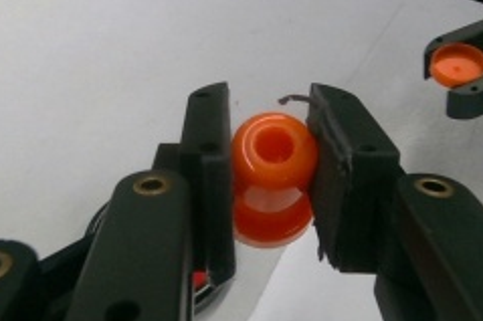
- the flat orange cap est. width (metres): 0.028
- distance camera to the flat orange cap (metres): 0.228
